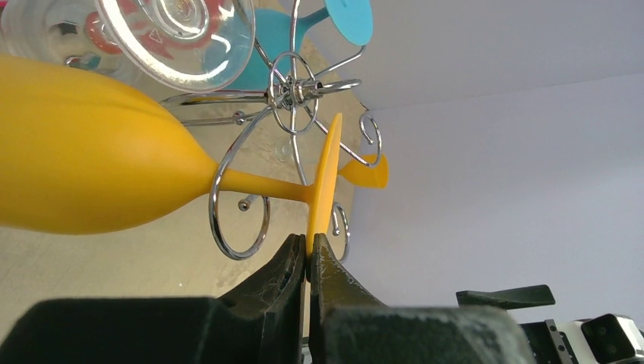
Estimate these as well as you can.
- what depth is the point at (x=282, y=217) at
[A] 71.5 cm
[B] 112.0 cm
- A
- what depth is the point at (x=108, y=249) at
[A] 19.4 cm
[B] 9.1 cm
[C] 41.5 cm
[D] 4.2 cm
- C
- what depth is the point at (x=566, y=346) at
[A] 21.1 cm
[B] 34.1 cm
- B
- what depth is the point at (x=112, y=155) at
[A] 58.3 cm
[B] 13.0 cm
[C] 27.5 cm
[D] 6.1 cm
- B
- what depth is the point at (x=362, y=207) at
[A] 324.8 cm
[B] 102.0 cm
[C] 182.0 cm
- B
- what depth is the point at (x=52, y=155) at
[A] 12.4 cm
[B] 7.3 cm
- A
